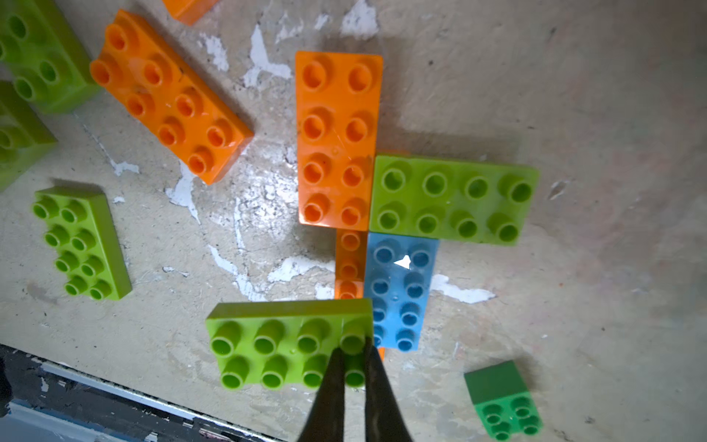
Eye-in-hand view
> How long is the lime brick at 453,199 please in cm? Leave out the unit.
6.3
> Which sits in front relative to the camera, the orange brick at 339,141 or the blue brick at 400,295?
orange brick
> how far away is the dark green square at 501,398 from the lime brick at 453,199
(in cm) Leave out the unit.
12.0
